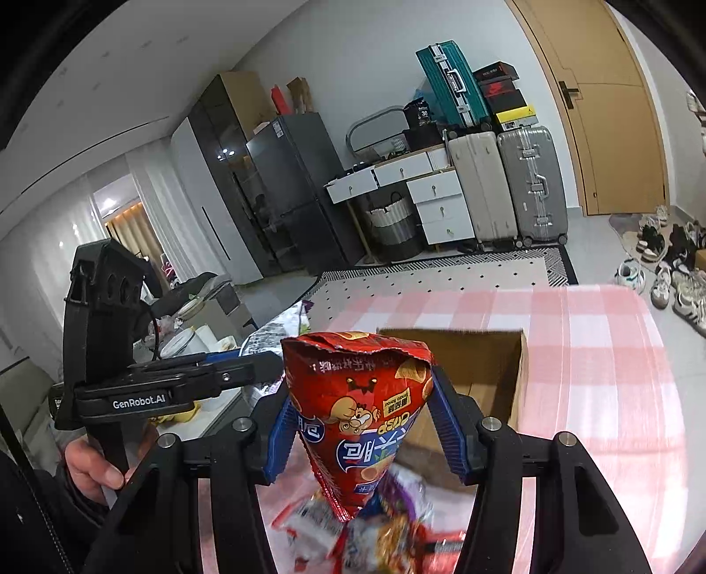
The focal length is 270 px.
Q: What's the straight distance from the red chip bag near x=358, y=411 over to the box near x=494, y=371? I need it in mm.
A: 301
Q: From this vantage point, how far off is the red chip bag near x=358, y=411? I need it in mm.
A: 90
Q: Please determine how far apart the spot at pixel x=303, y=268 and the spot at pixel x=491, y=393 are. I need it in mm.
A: 2859
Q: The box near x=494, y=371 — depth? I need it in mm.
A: 329
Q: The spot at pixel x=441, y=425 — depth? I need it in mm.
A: 91
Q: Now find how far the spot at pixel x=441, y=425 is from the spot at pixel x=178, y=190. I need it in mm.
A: 4272
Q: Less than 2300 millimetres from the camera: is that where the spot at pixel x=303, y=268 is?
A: No.
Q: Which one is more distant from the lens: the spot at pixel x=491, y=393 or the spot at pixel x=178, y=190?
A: spot at pixel x=178, y=190
